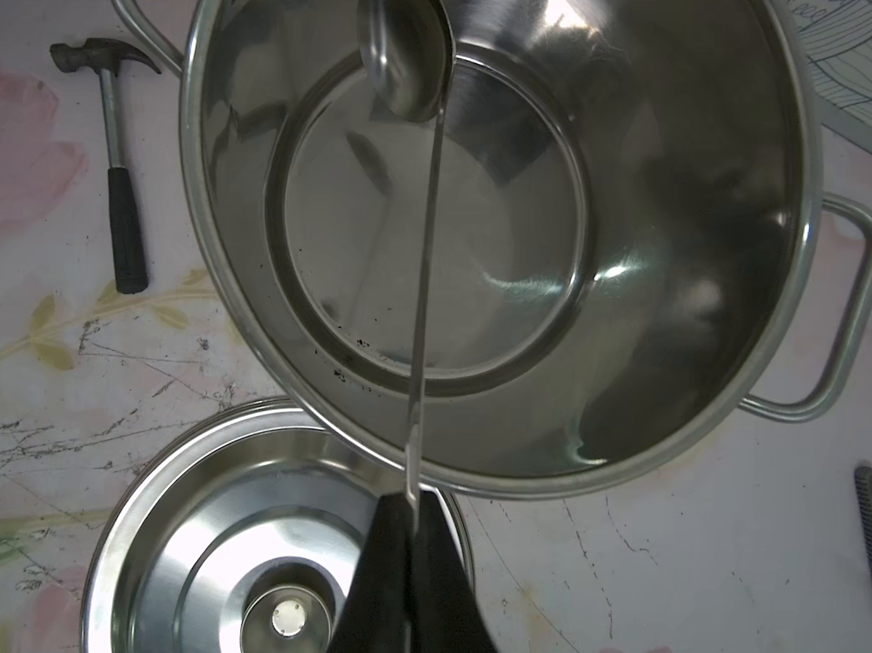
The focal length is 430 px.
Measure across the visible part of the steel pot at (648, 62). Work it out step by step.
Physical size ≈ 26.2 cm
Opposite edges: (204, 255), (798, 44)
Size in the image = √((798 - 204)² + (255 - 44)²) = 630 px
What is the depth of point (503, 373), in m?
0.325
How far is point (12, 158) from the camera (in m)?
0.297
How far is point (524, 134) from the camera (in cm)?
34.4
